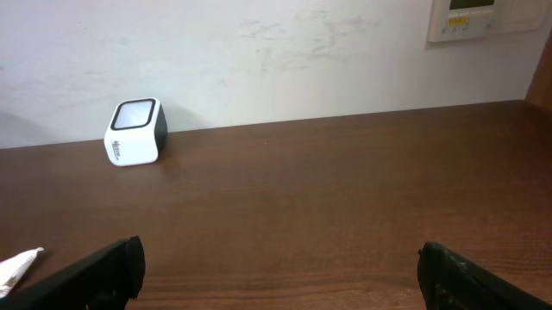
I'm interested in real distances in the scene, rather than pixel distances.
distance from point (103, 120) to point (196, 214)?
39.8 cm.
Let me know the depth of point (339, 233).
32.6 cm.
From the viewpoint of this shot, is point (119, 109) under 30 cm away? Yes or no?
No.
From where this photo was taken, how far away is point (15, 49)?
54.6 cm.
